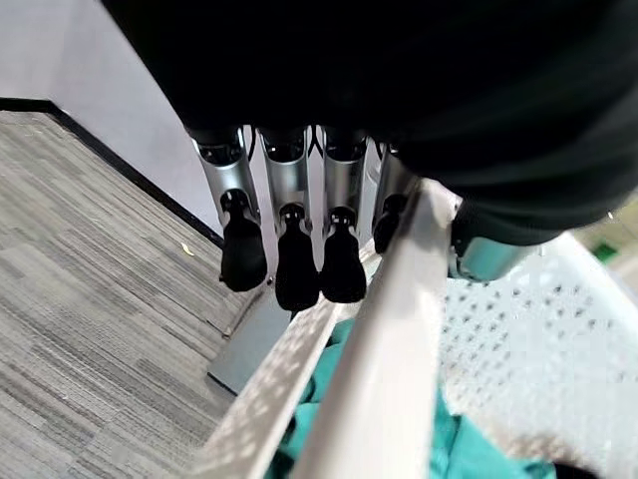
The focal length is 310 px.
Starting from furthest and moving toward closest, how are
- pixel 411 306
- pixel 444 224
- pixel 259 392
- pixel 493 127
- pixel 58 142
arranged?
pixel 58 142 > pixel 259 392 > pixel 444 224 > pixel 411 306 > pixel 493 127

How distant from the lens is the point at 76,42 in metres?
1.018

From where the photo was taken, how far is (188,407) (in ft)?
2.561

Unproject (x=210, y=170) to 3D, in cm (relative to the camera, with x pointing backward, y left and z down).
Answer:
(-11.3, 4.2, -3.1)

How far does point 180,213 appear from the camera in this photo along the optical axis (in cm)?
121.5

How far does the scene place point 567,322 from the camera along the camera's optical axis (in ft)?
0.560

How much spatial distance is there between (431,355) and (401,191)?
0.197 feet

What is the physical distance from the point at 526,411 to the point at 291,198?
0.640ft

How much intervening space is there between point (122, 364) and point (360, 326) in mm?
870

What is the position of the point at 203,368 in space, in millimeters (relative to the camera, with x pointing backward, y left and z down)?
(-872, 340, 311)

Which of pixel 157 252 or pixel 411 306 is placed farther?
pixel 157 252

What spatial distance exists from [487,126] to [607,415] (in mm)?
224

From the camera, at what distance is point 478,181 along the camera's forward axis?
0.242 feet

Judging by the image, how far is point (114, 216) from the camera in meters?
1.055

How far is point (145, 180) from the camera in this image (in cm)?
120.0

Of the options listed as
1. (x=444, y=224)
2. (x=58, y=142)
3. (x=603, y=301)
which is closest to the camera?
(x=444, y=224)

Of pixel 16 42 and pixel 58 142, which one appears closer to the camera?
pixel 16 42

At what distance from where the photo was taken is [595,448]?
0.196 metres

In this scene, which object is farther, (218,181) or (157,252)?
(157,252)

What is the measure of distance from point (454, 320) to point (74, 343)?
2.815 ft

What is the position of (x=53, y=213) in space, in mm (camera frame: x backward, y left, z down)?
(-923, 805, -130)

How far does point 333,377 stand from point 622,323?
0.189 m

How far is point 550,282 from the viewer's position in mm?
165
